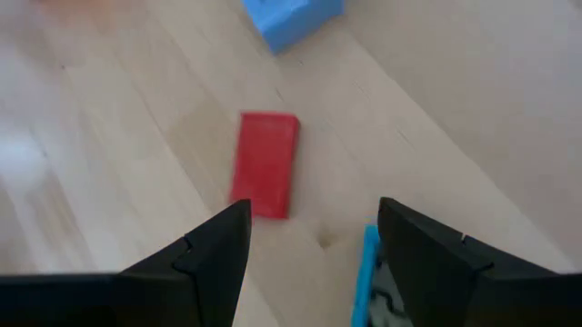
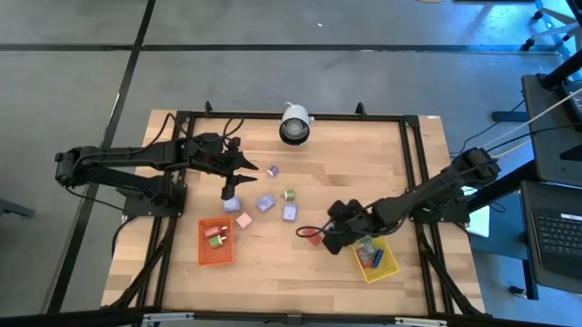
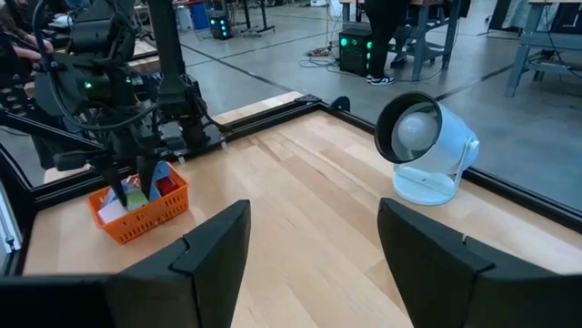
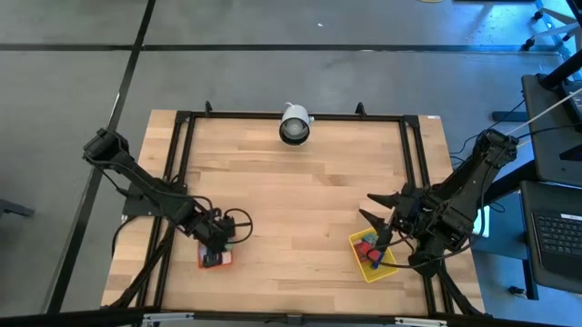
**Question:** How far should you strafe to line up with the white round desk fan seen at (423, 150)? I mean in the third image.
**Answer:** right 189 mm

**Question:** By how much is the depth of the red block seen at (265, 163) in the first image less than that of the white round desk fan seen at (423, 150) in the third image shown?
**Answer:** 271 mm

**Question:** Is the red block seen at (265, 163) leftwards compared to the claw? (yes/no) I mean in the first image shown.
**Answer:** yes

